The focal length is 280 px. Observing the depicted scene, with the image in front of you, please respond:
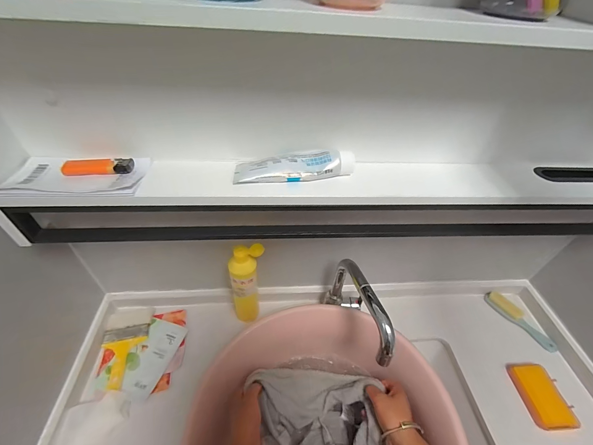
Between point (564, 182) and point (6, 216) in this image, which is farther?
point (564, 182)

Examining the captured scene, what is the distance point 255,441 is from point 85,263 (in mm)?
474

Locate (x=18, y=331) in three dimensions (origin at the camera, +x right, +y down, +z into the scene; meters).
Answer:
(-0.455, 0.179, 0.460)

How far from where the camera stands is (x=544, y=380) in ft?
1.861

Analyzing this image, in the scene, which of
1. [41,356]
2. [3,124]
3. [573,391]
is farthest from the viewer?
[573,391]

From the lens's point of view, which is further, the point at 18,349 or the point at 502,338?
the point at 502,338

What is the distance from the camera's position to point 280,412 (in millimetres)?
485

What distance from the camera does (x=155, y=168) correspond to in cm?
40.0

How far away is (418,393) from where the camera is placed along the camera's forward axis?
0.495 m

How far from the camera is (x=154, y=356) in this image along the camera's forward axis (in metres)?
0.587

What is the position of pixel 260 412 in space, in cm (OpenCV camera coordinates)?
(-6.0, 31.5, 46.7)

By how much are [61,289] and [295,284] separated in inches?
18.47

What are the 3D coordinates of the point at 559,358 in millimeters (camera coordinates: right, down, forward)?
(587, 303, 627)

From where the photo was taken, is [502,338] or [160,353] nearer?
[160,353]

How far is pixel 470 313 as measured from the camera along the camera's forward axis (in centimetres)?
73.5

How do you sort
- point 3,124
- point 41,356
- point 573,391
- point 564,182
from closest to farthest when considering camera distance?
1. point 3,124
2. point 564,182
3. point 41,356
4. point 573,391

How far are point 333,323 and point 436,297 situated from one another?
35.2 cm

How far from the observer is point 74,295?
56.6 centimetres

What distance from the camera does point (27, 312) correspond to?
0.474 metres

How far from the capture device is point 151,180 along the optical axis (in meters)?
0.374

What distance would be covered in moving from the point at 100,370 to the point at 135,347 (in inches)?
2.90

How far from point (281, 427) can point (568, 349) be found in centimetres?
64.7

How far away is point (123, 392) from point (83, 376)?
0.292ft
